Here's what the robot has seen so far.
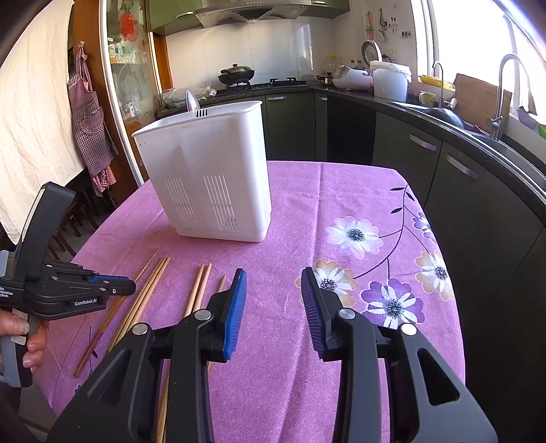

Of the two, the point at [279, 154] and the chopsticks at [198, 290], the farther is the point at [279, 154].
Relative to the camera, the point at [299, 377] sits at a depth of 0.134 m.
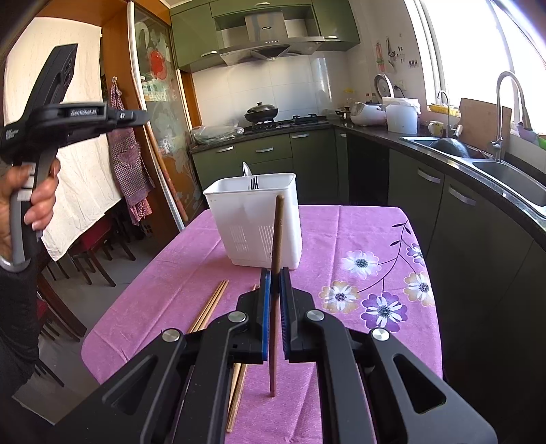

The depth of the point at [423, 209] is 0.685 m.
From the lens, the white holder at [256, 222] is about 0.321 m away.
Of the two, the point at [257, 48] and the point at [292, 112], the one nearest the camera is the point at [257, 48].
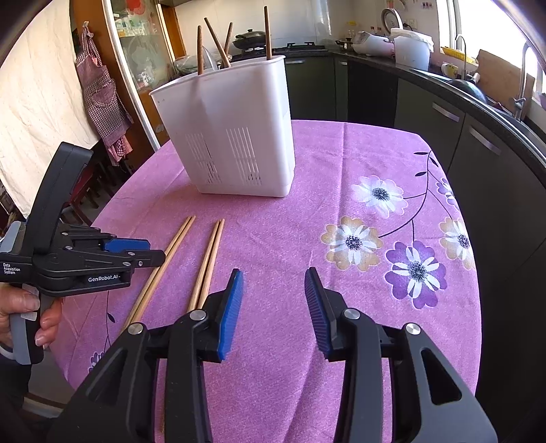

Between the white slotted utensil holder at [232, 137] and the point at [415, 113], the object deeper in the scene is the point at [415, 113].
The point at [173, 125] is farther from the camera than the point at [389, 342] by 0.130 m.
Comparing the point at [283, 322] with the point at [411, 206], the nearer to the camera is the point at [283, 322].
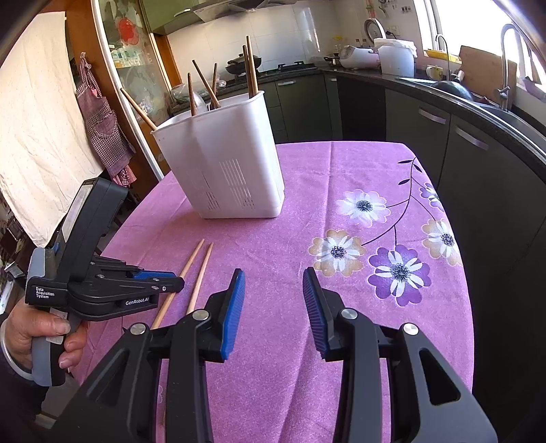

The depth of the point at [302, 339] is 0.163 m.
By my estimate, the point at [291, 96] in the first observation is 1.430 m from the camera.
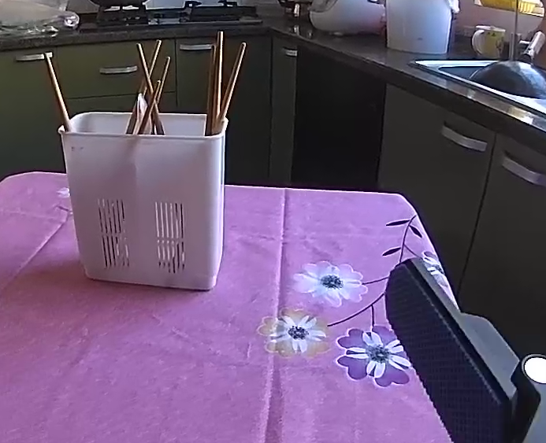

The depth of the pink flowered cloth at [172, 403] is 0.334 m.
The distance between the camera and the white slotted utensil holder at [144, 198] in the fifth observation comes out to 0.406 m.
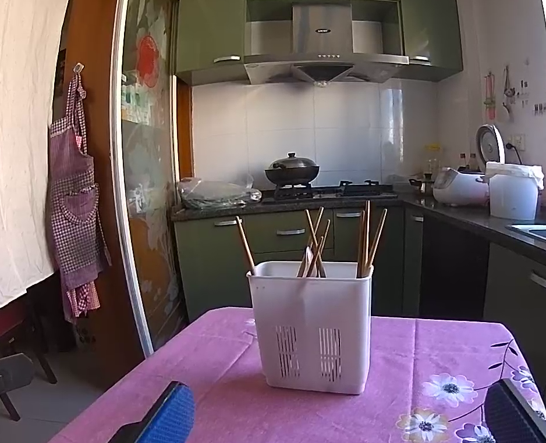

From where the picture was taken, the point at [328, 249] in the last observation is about 1.932 m away.
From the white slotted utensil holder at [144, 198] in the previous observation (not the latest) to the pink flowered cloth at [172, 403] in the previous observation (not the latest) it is 0.176 m.
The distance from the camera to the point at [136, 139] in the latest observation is 1.553 m.
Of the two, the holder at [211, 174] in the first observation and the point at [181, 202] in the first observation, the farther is the point at [181, 202] in the first observation.
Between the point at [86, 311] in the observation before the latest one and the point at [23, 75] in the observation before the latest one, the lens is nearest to the point at [86, 311] in the observation before the latest one.
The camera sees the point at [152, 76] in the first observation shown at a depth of 1.220 m.
